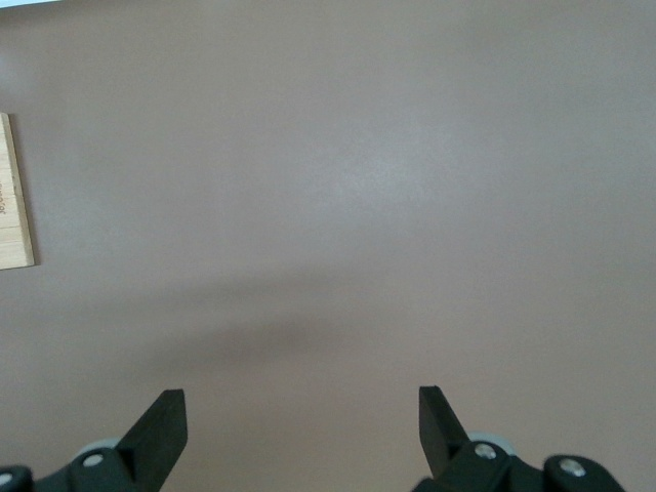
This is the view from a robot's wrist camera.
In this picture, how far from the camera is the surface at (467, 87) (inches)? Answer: 23.9 inches
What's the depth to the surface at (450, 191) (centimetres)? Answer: 62.1 centimetres
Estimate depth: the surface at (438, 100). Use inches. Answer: 24.0 inches
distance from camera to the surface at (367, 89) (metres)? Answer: 0.608 metres
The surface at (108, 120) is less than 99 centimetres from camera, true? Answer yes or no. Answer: Yes
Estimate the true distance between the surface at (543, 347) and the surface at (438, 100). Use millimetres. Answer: 431 millimetres
